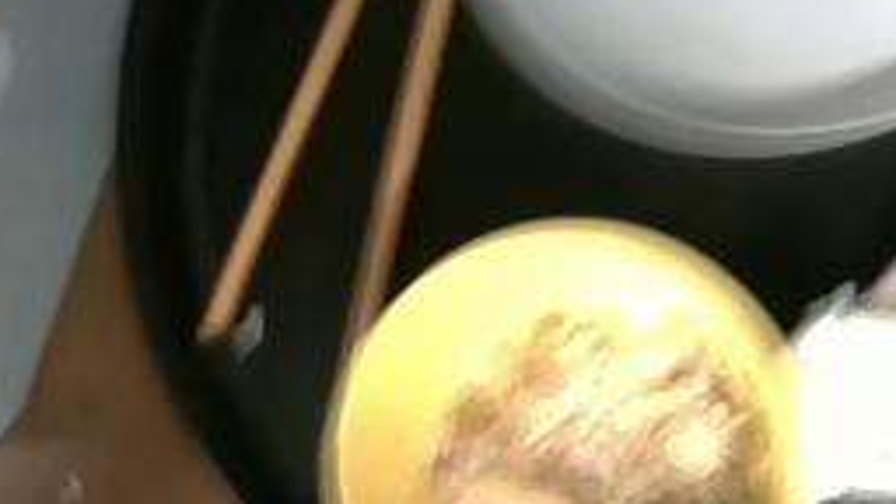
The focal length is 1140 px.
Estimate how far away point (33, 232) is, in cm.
36.5
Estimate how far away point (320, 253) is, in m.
0.367
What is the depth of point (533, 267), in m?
0.310
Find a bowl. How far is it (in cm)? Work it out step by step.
Position in the image: (561, 267)
Edges: (325, 486), (796, 451)
Span in the image = sqrt((796 - 325)**2 + (486 - 451)**2) = 472 px
Physical span ~ 11.9 cm
Depth = focal length * physical span / span in the image = 1140 * 11.9 / 472 = 28.7 cm
